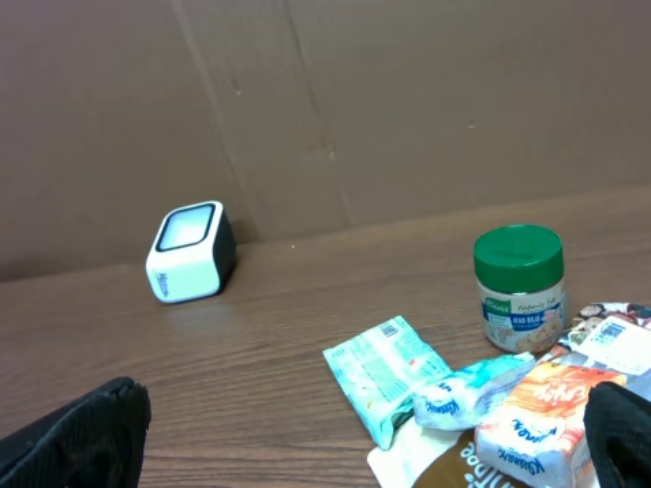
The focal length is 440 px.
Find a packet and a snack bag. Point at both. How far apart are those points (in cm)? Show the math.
Packet: pixel (384, 363), depth ≈ 34.4 cm
Snack bag: pixel (532, 446), depth ≈ 20.6 cm
Offset across the image ≈ 6.7 cm
Depth offset = 34.4 - 20.6 = 13.8 cm
Straight-line distance = √(offset across the image² + depth offset²) = √(6.7² + 13.8²) = 15.3 cm
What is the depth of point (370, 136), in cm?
59.2
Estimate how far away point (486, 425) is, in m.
0.228
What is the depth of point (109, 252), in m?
0.753
